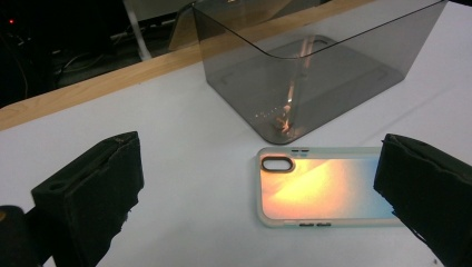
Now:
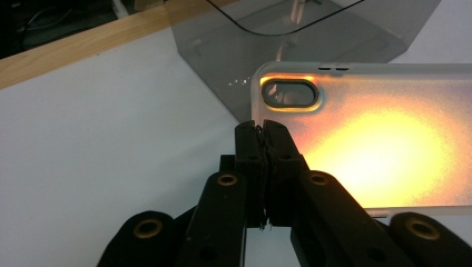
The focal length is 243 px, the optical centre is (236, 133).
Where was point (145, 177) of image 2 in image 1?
[180, 181]
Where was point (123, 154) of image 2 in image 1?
[161, 162]
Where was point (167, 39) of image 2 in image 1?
[197, 72]
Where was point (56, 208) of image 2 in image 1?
hidden
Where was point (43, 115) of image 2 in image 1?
[94, 130]
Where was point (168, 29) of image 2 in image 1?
[199, 63]
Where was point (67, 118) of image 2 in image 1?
[114, 133]
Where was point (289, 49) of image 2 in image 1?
[304, 72]
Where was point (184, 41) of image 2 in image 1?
[214, 72]
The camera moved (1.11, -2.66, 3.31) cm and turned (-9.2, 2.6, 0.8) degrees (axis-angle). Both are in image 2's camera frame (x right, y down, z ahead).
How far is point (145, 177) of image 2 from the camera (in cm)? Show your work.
In image 1: (180, 181)
Lens distortion: small
Corrected for the turn = (180, 181) rotated by (9.2, -2.6, -0.8) degrees = (170, 143)
Disparity in y = 143 - 177 = -34 px
Pixels from centre = 143 - 133 = 10 px
Depth = (focal length · move down - pixels from centre · move ahead) / disparity = (243 · (-2.66) - 10 · 3.31) / (-34) = (-646.38 - 33.1) / (-34) = -679.48 / (-34) = 20.0 cm
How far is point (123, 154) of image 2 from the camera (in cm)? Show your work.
In image 1: (161, 162)
Lens distortion: small
Corrected for the turn = (161, 162) rotated by (9.2, -2.6, -0.8) degrees = (149, 124)
Disparity in y = 124 - 154 = -30 px
Pixels from centre = 124 - 133 = -9 px
Depth = (focal length · move down - pixels from centre · move ahead) / disparity = (243 · (-2.66) - (-9) · 3.31) / (-30) = (-646.38 - (-29.79)) / (-30) = -616.59 / (-30) = 20.6 cm
